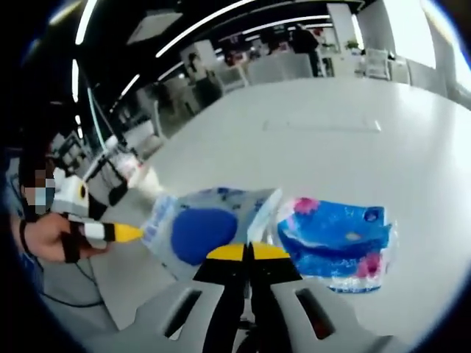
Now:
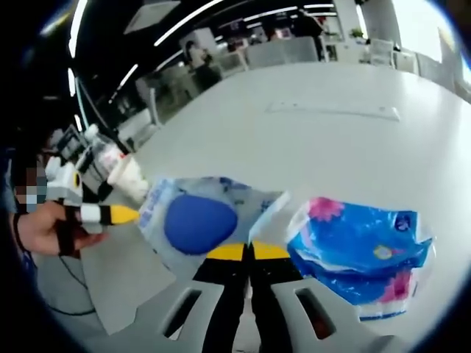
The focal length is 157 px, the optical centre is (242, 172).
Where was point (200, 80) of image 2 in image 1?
[200, 93]
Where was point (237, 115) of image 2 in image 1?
[238, 132]
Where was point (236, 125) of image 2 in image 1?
[238, 141]
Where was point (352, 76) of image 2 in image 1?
[342, 92]
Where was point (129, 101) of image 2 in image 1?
[130, 111]
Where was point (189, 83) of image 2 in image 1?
[190, 96]
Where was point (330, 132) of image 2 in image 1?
[315, 147]
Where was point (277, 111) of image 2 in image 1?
[272, 129]
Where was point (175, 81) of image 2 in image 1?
[176, 94]
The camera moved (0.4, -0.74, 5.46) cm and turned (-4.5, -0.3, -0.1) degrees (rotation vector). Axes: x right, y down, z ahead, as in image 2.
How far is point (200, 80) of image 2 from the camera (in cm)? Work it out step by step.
Same point in image 1: (200, 93)
Lens distortion: too large to triangulate
Depth ≈ 299.9 cm
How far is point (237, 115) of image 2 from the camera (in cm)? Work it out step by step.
Same point in image 1: (238, 132)
Lens distortion: small
Without the rotation = (238, 132) rotated by (4.5, 0.3, 0.1) degrees = (239, 119)
Shift in y = 119 - 115 = 4 px, too small to triangulate
Depth ≈ 35.0 cm
